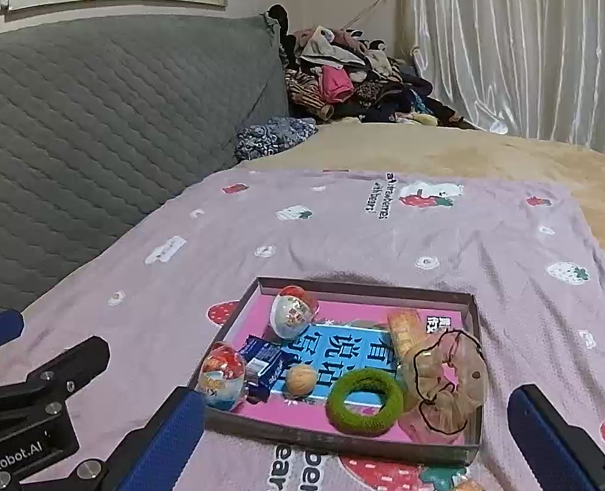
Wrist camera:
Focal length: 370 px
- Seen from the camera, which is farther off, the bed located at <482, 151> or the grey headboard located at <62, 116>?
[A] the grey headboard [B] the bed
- [B] the bed
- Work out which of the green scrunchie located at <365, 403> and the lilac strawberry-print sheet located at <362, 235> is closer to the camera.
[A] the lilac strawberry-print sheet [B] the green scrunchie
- [B] the green scrunchie
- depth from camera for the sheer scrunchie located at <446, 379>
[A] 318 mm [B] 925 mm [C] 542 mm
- [A] 318 mm
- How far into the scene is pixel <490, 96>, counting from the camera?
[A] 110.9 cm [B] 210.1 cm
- [B] 210.1 cm
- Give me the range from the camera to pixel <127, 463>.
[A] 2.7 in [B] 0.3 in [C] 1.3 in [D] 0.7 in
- [A] 2.7 in
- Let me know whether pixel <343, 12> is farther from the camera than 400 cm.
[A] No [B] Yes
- [A] No
